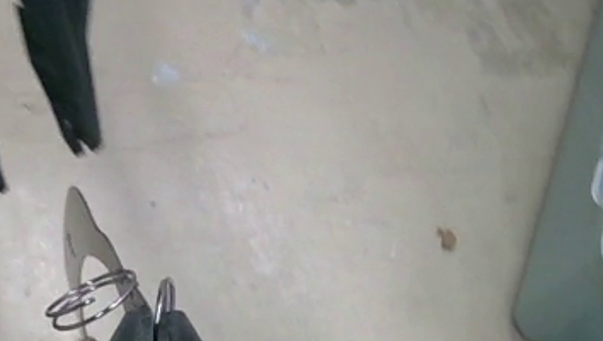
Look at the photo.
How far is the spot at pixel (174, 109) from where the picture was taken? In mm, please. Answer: 458 millimetres, roughly.
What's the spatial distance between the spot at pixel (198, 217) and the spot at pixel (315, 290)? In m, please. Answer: It comes to 0.079 metres.
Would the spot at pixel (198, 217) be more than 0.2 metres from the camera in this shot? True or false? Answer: True
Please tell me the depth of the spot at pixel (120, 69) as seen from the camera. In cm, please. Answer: Its depth is about 46.0 centimetres.
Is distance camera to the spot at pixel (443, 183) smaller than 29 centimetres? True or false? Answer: False
